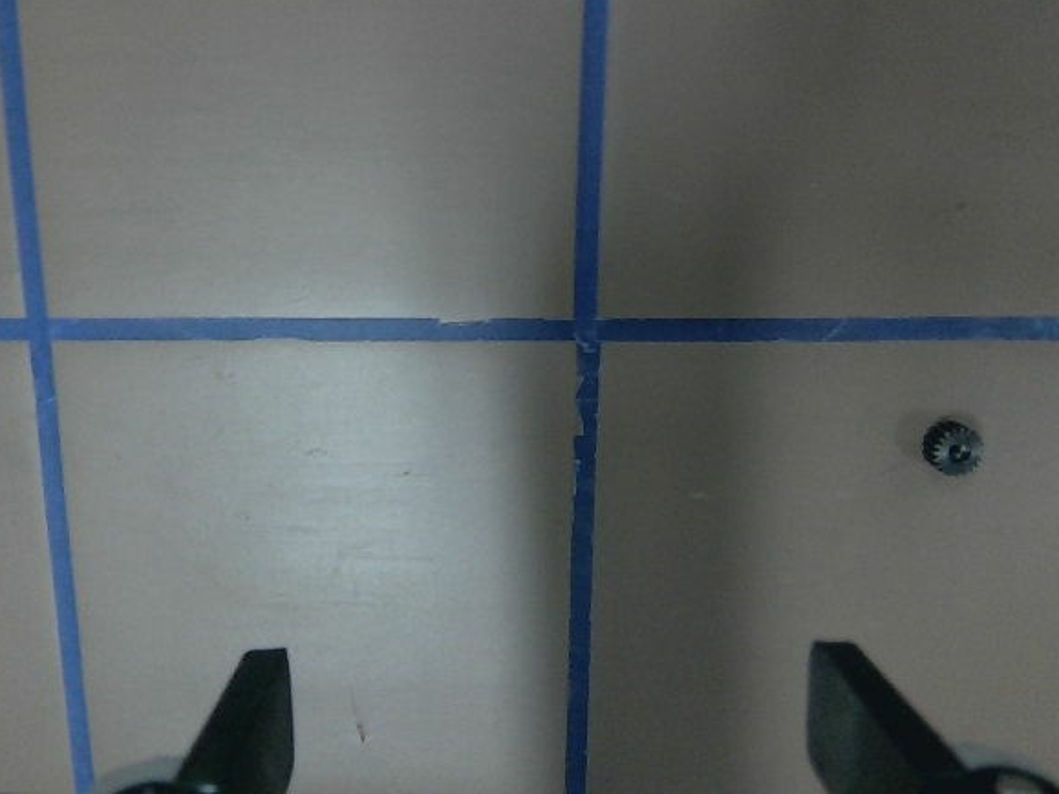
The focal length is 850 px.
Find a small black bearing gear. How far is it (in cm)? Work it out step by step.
Position in the image: (952, 447)
Opposite edges: (941, 470), (964, 424)
Size in pixels = √((964 - 941)² + (470 - 424)²) = 51 px
True size ≈ 2.2 cm
Depth = focal length × true size / size in pixels = 850 × 2.2 / 51 = 36.7 cm
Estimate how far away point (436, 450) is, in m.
0.377
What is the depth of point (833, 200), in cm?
34.7
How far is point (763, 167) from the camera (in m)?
0.346
